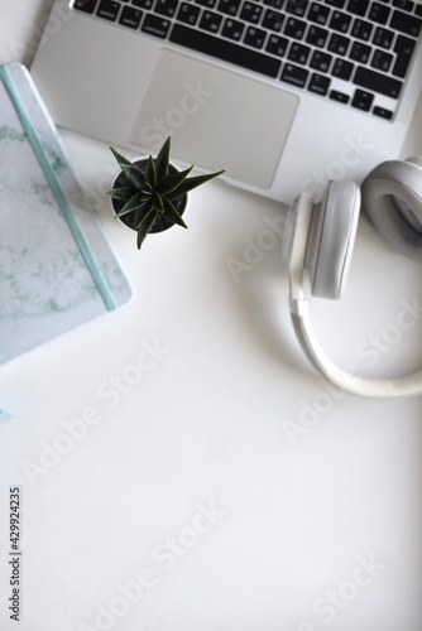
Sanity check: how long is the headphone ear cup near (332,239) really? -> 85 mm
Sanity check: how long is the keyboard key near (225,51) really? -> 87 mm
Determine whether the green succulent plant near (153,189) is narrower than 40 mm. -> no
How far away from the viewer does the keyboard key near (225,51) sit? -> 694 mm
